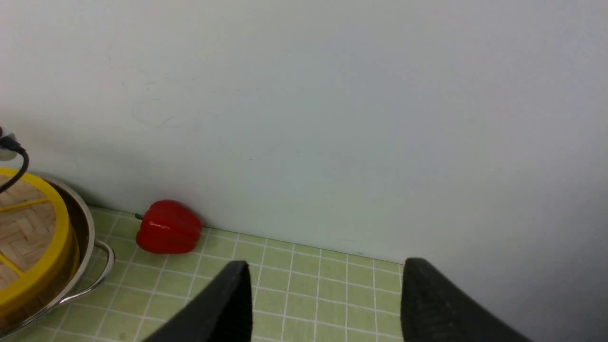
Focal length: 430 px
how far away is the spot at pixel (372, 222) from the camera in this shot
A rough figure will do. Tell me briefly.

The depth is 69 cm.

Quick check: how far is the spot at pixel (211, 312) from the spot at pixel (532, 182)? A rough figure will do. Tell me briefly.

Roughly 60 cm in a straight line.

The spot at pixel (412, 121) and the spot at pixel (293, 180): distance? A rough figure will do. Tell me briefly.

19 cm or so.

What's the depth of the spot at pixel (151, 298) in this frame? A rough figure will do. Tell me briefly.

That's 62 cm.

